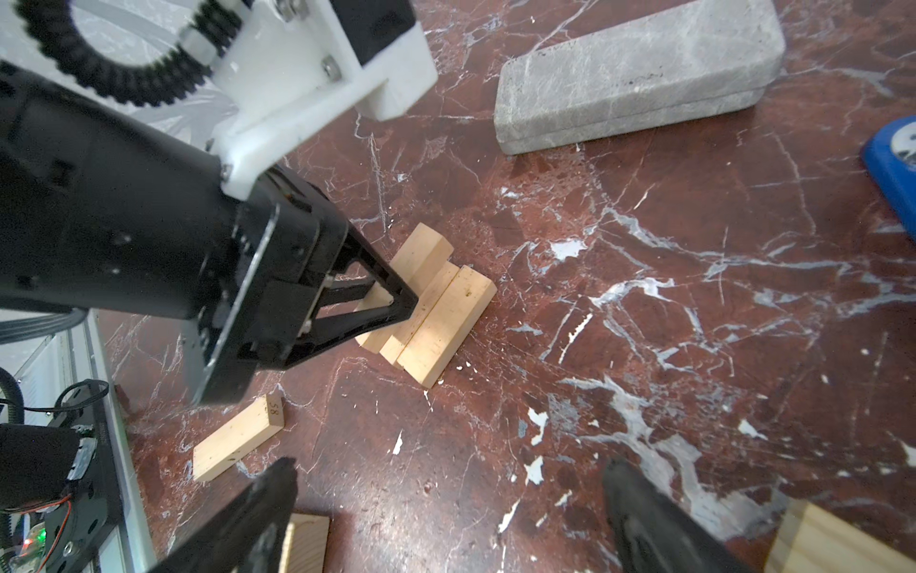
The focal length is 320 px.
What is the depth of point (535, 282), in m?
0.209
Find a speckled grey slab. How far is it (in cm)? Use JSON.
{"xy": [688, 62], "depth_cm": 18.8}
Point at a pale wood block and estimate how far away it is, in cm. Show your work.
Location: (402, 333)
Endpoints: (389, 362), (447, 261)
Apparent span = √((447 - 389)² + (362 - 261)²) = 116 px
Physical span ≈ 7.5 cm
Depth = focal length × physical span / apparent span = 320 × 7.5 / 116 = 20.7 cm
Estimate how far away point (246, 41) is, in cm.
10.1
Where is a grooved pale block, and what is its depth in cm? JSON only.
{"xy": [818, 544], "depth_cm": 11.1}
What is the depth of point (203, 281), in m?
0.105
